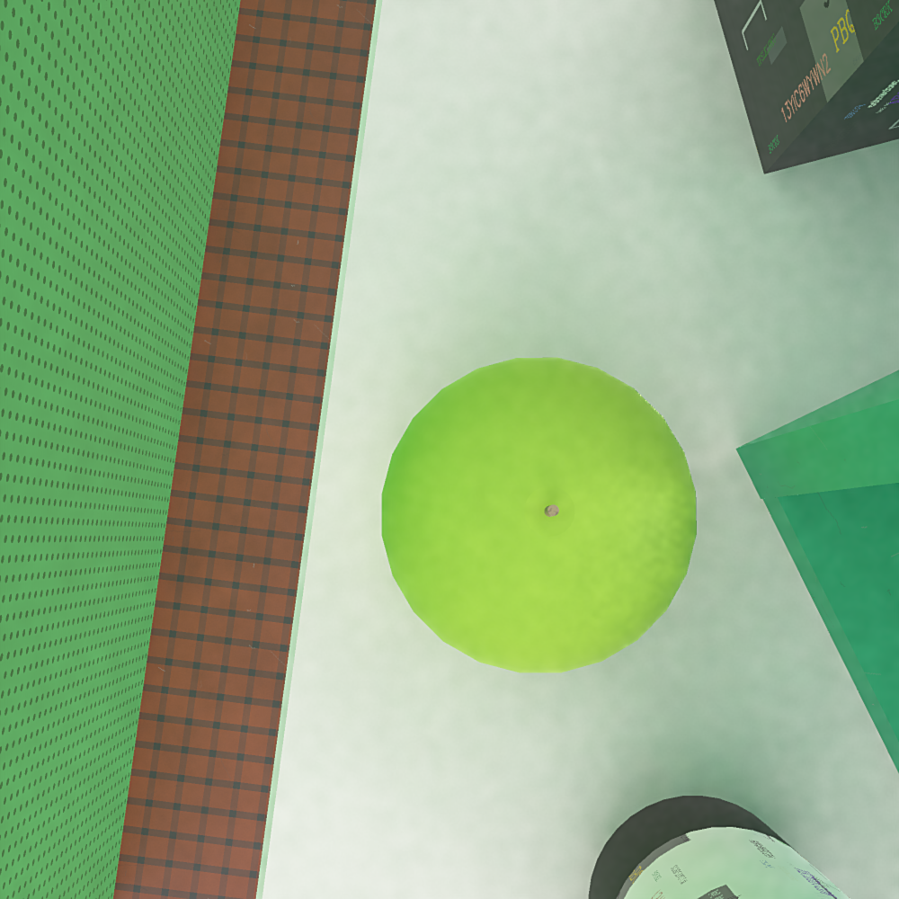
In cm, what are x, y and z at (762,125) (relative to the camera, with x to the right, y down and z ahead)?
(8.9, -9.2, 36.2)

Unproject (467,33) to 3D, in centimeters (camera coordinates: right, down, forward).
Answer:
(0.5, -12.3, 37.5)

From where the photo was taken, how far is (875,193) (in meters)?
0.372

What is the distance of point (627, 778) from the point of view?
360mm

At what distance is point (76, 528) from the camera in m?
0.867

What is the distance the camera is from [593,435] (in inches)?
11.68

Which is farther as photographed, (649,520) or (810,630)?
(810,630)

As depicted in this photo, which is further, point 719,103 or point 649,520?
point 719,103

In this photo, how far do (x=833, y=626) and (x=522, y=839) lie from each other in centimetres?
10.6

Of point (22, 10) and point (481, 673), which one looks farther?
point (22, 10)

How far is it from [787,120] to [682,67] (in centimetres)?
4.7

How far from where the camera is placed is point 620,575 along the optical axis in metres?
0.295

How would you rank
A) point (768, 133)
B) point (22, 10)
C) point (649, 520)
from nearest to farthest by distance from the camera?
point (649, 520)
point (768, 133)
point (22, 10)

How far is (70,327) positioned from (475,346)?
0.496m

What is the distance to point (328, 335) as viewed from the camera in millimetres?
1154

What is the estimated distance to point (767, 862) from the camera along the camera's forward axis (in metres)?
0.285

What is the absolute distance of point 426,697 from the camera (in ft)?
1.187

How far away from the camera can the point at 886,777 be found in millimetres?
361

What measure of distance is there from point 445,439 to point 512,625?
0.047 m

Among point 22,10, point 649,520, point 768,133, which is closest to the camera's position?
point 649,520

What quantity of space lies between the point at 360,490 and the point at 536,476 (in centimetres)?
8.7

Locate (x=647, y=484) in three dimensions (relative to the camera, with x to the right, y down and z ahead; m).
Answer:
(0.046, 0.008, 0.298)

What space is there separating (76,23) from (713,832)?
61.2cm
